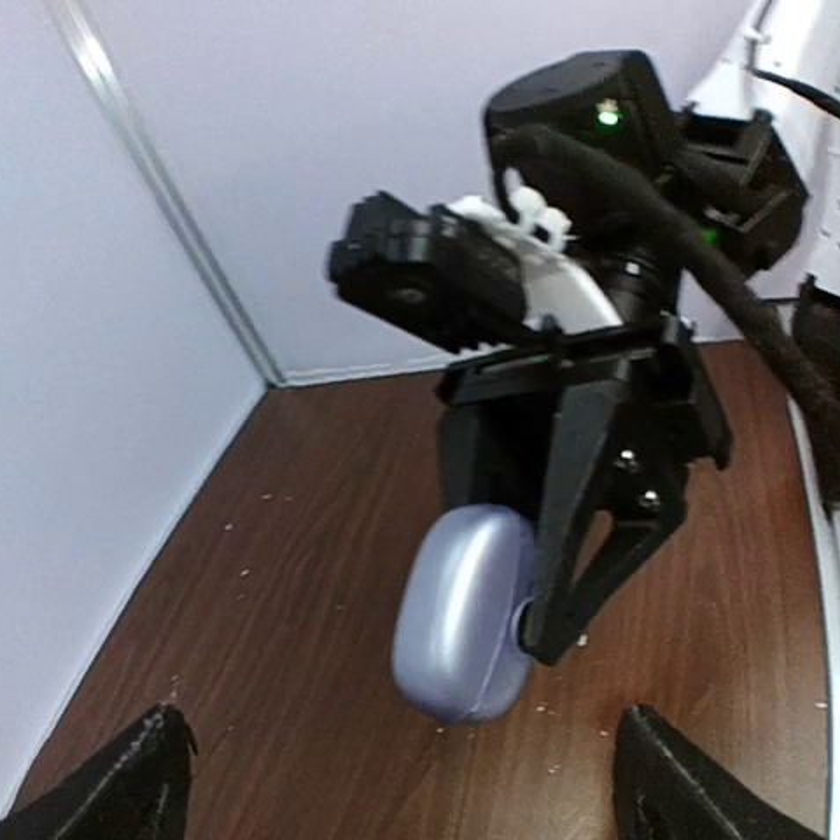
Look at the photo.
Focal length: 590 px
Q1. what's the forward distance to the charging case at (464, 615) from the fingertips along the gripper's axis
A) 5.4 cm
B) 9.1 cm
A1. A

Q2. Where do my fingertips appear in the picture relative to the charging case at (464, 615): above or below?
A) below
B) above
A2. A

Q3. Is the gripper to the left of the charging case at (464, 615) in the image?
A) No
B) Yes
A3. B

